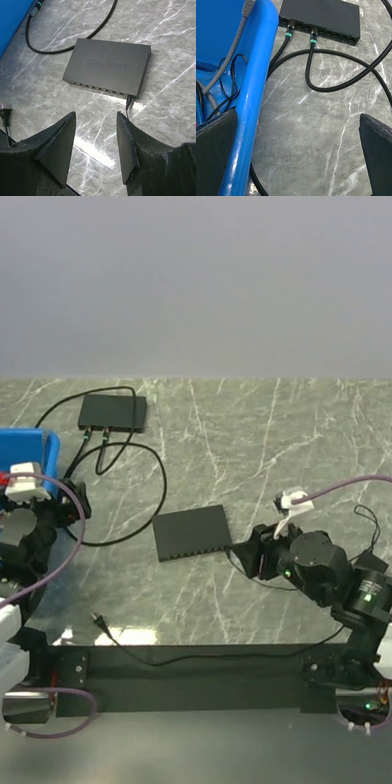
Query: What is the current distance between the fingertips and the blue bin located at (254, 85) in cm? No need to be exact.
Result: 5 cm
